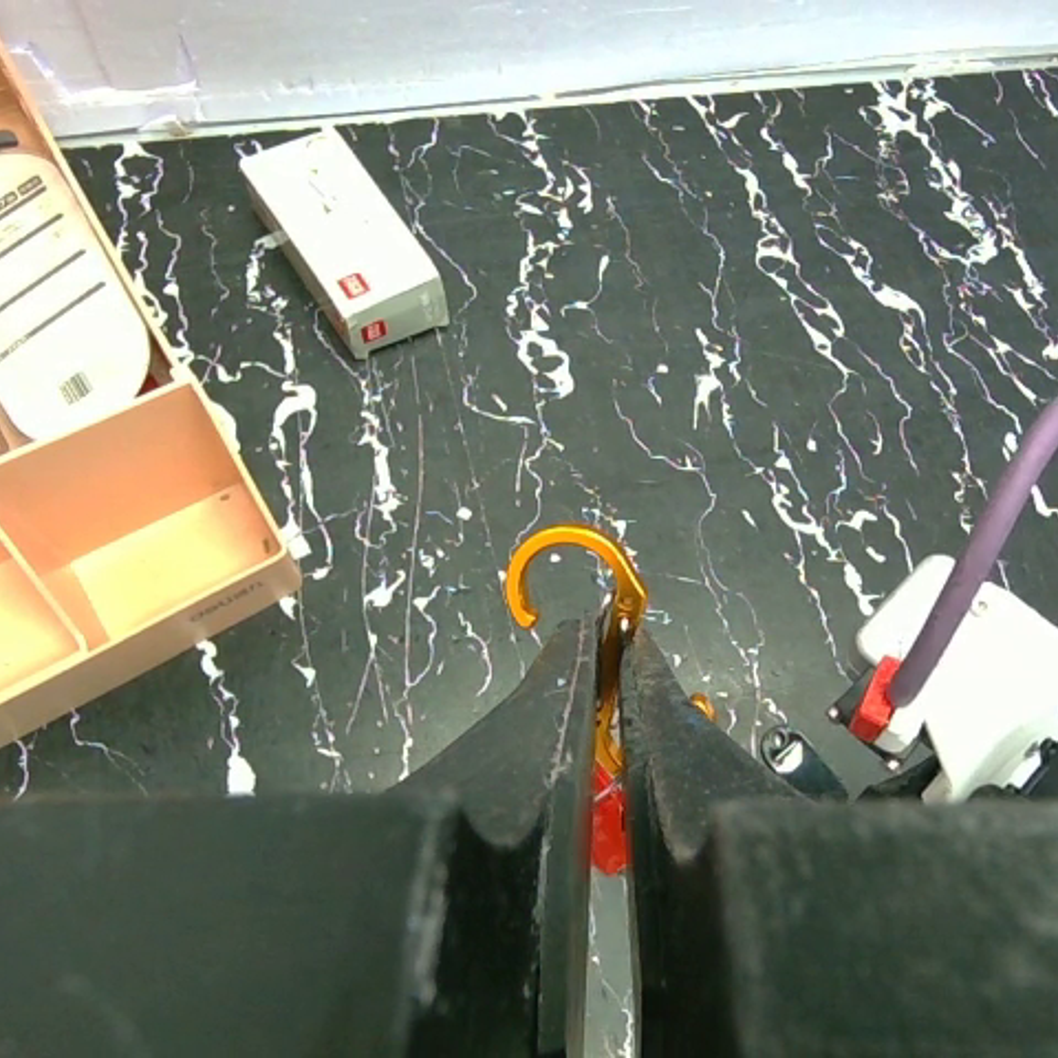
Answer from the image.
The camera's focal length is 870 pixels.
Q: how long is the thing, the small white box at (x=362, y=263)
Report lengths in cm.
A: 12.0 cm
Q: Do you know how wide the small white box at (x=362, y=263) is (cm)?
A: 5.7 cm
Q: How far into the scene is the small white box at (x=362, y=263), counting from the camera (cm)?
A: 42.1 cm
